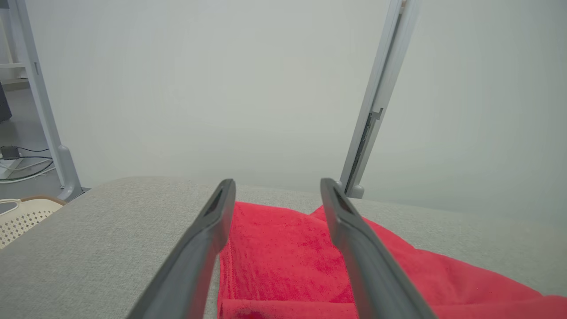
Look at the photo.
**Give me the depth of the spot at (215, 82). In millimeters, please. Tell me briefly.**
The z-distance from the camera to the spot at (215, 82) is 629 millimeters.

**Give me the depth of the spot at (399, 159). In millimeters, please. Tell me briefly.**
The z-distance from the camera to the spot at (399, 159) is 709 millimeters.

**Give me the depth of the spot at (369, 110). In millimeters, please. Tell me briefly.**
The z-distance from the camera to the spot at (369, 110) is 658 millimeters.

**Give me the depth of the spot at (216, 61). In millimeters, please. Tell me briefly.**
The z-distance from the camera to the spot at (216, 61) is 604 millimeters.

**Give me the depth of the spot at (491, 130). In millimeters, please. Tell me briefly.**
The z-distance from the camera to the spot at (491, 130) is 643 millimeters.

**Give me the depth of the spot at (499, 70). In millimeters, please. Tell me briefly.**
The z-distance from the camera to the spot at (499, 70) is 568 millimeters.

